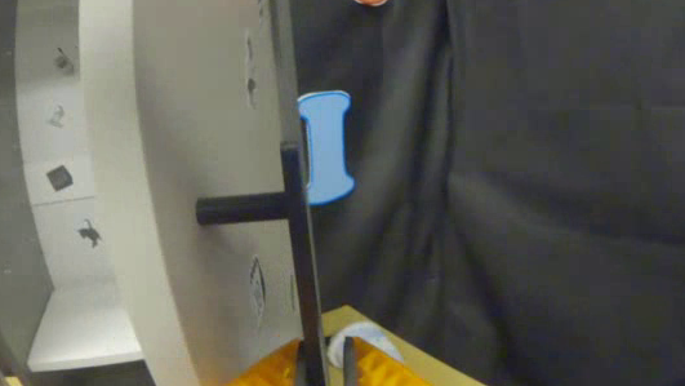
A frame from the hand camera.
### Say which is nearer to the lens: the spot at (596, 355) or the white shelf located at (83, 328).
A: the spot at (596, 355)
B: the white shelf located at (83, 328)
B

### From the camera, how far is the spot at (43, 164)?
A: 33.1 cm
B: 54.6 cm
B

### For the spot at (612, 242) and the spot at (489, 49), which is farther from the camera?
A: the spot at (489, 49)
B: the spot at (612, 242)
A

